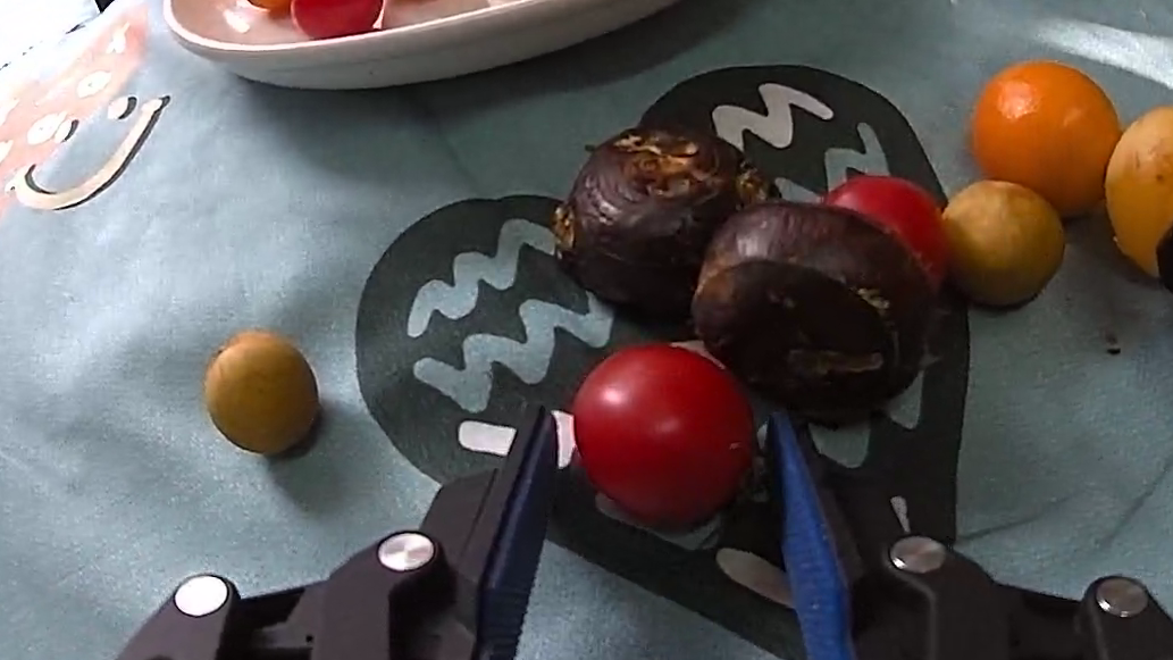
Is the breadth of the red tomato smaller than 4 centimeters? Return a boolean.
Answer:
true
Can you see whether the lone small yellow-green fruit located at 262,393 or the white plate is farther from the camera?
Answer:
white plate
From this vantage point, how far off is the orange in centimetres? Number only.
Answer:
13.7
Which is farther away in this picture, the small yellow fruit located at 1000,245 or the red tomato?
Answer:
small yellow fruit
